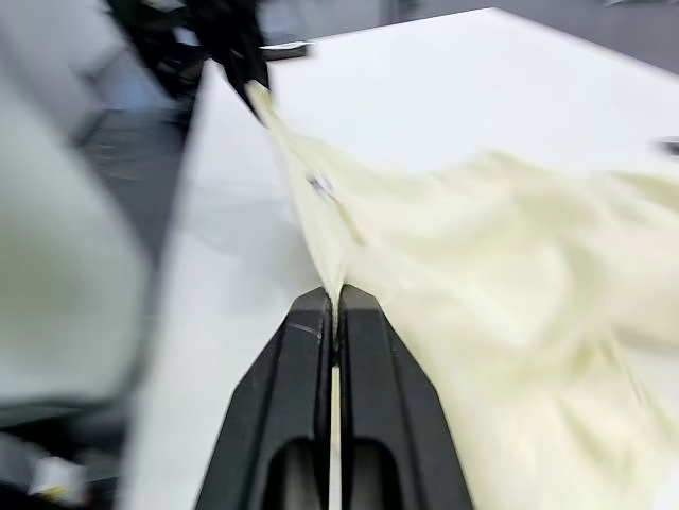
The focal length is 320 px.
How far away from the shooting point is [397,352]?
6.6 cm

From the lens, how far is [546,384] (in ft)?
0.590

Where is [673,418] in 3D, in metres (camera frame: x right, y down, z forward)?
(0.171, 0.074, 0.160)

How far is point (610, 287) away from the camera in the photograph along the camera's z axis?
0.695 feet

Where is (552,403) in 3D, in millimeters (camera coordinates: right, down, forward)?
(115, 70, 174)

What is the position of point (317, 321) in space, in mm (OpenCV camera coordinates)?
(-5, 11, 74)

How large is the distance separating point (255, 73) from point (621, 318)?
298mm

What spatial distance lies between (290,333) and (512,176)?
1.064ft

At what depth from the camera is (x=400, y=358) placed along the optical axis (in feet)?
0.214

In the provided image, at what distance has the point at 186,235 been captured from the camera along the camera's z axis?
14.23 inches

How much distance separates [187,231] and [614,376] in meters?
0.390

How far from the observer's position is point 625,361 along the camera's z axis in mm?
183

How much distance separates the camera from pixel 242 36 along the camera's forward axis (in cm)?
22.8

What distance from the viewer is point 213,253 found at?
334 mm

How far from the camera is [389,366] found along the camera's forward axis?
64 mm
